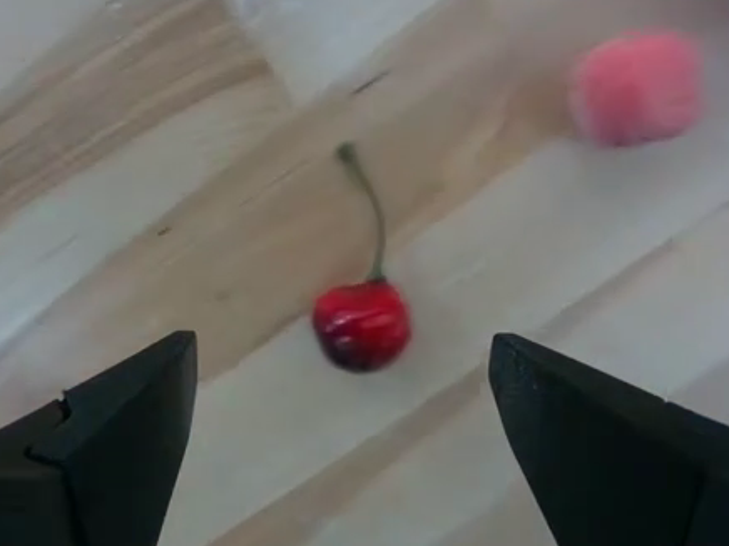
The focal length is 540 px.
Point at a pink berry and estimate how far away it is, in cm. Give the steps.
Pixel: (636, 77)
Opposite edges: (633, 33), (639, 142)
Span in pixels = √((639 − 633)² + (142 − 33)²) = 109 px
True span ≈ 2.5 cm
Distance = focal length × true span / span in pixels = 540 × 2.5 / 109 = 12.4 cm
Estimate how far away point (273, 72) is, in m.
0.122
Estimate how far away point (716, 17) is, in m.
0.127
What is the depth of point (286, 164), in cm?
13.0
